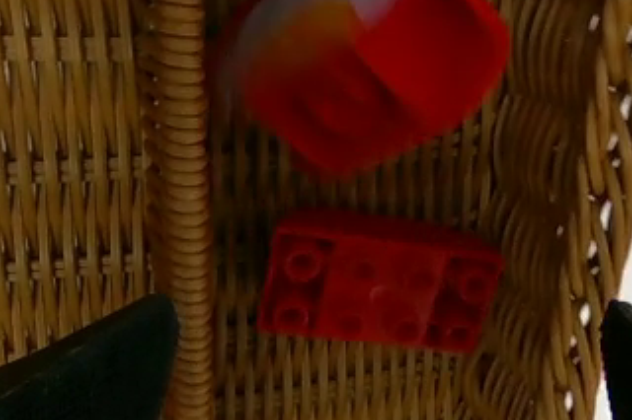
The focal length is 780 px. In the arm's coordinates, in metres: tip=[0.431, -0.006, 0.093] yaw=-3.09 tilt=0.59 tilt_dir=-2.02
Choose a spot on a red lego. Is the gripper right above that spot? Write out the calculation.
Red lego: at (368, 279)
Going straight down, the gripper lands at: (319, 196)
Offset right in the picture ~ 0.009 m
Offset up in the picture ~ -0.019 m
Picture right, in the arm's axes = (cos(yaw), sin(yaw)) = (cos(-3.09), sin(-3.09)) = (-0.999, -0.052)
Picture up, in the arm's axes = (-sin(yaw), cos(yaw)) = (0.052, -0.999)
Move = offset right * picture right + offset up * picture up = 0.009 * (-0.999, -0.052) + (-0.019) * (0.052, -0.999) = (-0.010, 0.019) m
Target = tip + move = (0.431, -0.006) + (-0.010, 0.019) = (0.421, 0.013) m
Distance to move = sqrt((-0.010)**2 + 0.019**2) = 0.021 m
Lined up (within 0.02 m)? 0.021 >= 0.02, so no
